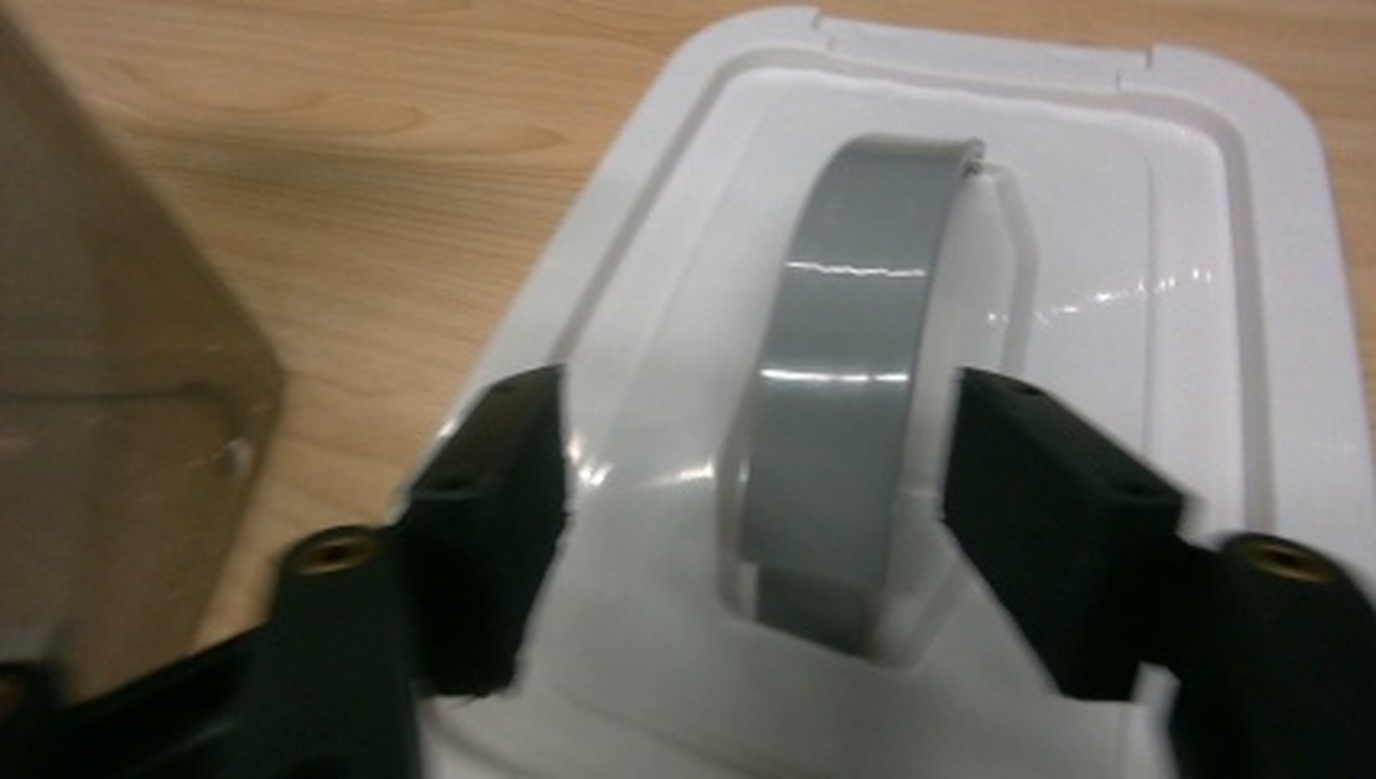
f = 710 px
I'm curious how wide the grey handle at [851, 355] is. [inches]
1.1 inches
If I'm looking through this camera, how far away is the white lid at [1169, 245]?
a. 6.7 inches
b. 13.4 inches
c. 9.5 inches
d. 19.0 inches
a.
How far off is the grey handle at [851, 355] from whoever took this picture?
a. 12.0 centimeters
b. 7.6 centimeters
a.
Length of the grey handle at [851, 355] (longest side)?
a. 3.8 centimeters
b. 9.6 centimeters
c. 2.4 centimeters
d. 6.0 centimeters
b.
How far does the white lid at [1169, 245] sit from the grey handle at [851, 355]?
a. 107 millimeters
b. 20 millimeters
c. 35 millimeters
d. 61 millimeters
a.
